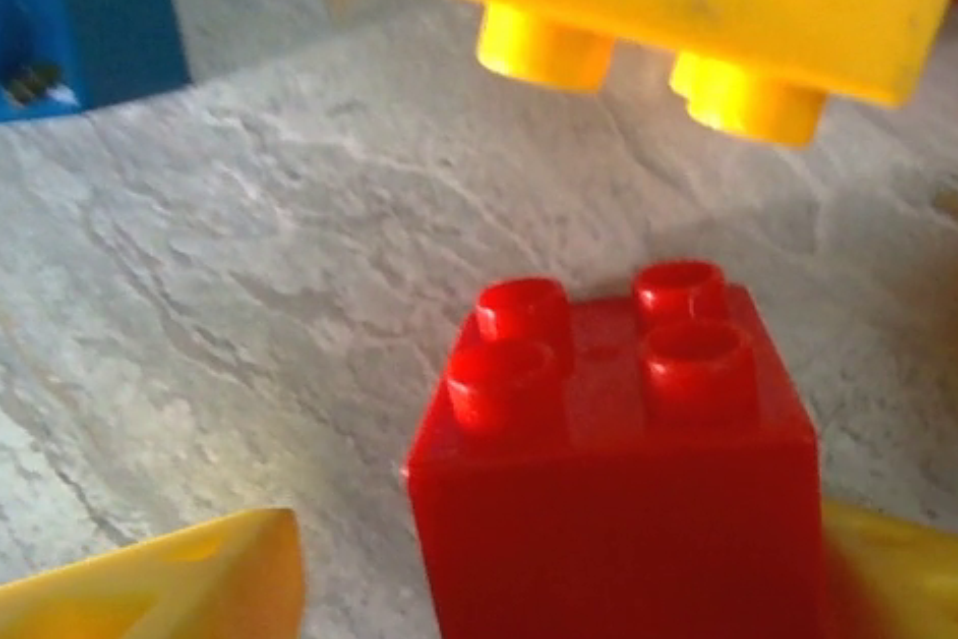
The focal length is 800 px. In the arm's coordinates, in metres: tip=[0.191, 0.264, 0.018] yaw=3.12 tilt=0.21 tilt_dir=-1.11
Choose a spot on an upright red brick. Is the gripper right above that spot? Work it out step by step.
Upright red brick: pixel (621, 485)
Going straight down, the gripper lands at: (540, 541)
Gap right in the picture ≈ 0.009 m
Gap up in the picture ≈ 0.023 m
Picture right, in the arm's axes = (cos(yaw), sin(yaw)) = (cos(3.12), sin(3.12)) = (-1.000, 0.022)
Picture up, in the arm's axes = (-sin(yaw), cos(yaw)) = (-0.022, -1.000)
Move = gap right · picture right + gap up · picture up = 0.009 · (-1.000, 0.022) + 0.023 · (-0.022, -1.000) = (-0.010, -0.023) m
Goal = tip + move = (0.191, 0.264) + (-0.010, -0.023) = (0.181, 0.241) m
Distance to move = √((-0.010)² + (-0.023)²) = 0.025 m
Lined up (within 0.02 m)? 0.025 ≥ 0.02, so no
